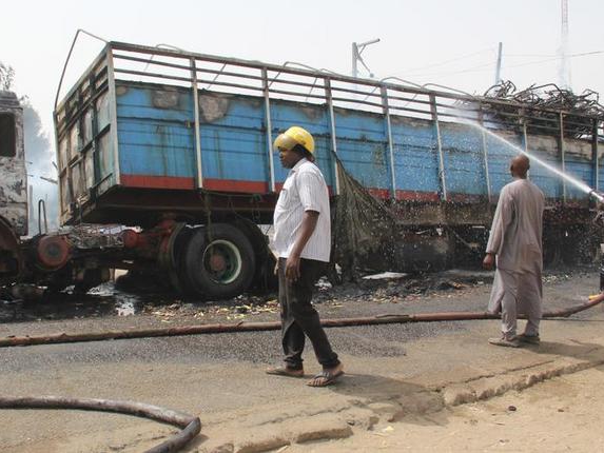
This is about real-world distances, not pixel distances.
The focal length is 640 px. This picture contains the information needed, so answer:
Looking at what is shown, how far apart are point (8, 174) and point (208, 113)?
2.59 metres

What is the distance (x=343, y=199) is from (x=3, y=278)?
4609 millimetres

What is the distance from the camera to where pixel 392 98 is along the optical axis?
1018cm

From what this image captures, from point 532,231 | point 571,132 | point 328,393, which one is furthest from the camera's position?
point 571,132

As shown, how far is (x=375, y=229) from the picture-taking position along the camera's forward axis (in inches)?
373

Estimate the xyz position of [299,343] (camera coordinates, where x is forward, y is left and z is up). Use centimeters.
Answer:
(408, 1, -75)

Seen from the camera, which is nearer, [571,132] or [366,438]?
[366,438]

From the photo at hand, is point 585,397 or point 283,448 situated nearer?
point 283,448

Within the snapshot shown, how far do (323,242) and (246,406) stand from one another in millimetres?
1070

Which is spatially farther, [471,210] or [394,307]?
[471,210]

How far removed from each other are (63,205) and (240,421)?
7061 millimetres

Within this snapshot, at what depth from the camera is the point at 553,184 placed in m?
12.6

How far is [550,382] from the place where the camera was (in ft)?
14.9

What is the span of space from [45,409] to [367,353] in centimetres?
254

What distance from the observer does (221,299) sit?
323 inches

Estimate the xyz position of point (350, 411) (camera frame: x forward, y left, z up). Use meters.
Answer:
(3.52, -0.26, -1.02)

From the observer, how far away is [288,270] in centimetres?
376

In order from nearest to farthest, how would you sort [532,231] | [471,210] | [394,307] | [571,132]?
[532,231]
[394,307]
[471,210]
[571,132]

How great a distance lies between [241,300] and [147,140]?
93.4 inches

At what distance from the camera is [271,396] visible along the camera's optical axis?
368 centimetres

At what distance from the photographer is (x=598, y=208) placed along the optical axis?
41.6ft

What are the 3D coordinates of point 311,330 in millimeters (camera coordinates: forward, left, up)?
(3874, -56, -630)

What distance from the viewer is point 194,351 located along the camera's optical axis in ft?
16.0
